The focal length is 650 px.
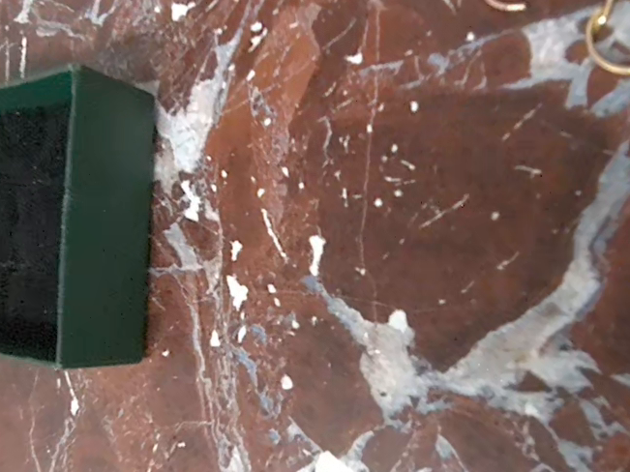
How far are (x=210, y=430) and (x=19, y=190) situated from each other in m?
0.102

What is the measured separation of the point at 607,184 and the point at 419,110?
0.048m

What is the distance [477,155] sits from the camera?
15.9 cm

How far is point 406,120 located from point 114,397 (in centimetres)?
12.6

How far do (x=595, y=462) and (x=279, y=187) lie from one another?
0.103 meters

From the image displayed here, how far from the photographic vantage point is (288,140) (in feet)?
0.613

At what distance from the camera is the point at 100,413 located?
0.707 feet

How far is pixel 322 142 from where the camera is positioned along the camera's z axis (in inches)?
7.13

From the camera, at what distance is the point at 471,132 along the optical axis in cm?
16.1

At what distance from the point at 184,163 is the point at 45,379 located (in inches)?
3.62

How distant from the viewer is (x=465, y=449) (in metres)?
0.154

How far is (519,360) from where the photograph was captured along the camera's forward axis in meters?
0.150

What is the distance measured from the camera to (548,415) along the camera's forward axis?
0.145m

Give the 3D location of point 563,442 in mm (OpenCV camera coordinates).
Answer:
(54, 43, 143)

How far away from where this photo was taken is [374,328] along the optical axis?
0.553 ft

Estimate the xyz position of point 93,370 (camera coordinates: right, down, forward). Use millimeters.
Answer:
(-76, 43, 219)

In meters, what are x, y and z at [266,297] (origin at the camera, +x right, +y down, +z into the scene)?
(-0.014, 0.017, 0.186)

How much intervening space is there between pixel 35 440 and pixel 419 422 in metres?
0.148
